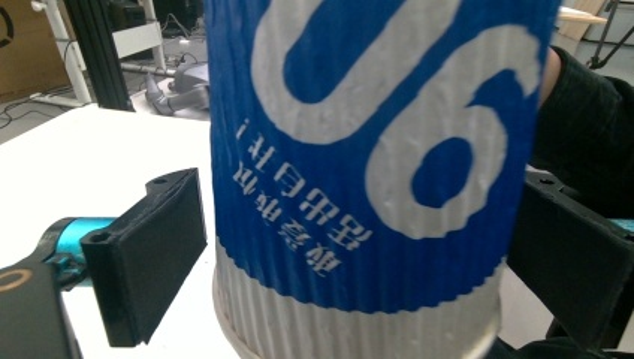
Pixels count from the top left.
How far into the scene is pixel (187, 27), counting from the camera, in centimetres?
372.3 cm
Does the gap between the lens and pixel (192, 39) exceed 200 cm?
yes
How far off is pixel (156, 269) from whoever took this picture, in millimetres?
69 mm
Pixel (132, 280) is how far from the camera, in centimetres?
6.1 cm
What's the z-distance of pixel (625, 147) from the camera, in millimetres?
217 mm
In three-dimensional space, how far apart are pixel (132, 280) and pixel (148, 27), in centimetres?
271.6 cm
